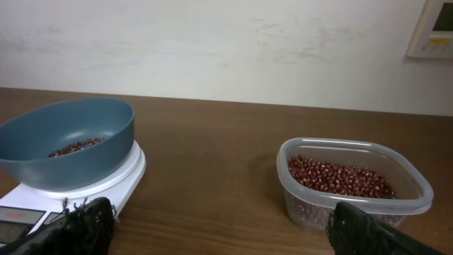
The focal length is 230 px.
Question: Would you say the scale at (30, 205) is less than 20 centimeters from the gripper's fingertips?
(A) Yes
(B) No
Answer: (B)

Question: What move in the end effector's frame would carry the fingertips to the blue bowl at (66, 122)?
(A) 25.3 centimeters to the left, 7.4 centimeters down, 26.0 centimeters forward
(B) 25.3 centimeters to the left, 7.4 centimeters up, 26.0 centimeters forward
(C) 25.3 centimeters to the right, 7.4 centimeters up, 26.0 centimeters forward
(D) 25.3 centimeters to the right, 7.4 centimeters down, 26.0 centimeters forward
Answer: (A)

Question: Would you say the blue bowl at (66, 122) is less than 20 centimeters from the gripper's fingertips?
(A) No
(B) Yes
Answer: (A)

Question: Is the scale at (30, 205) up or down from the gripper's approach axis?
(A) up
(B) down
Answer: (B)

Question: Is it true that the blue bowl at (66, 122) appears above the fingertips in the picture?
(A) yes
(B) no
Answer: (A)

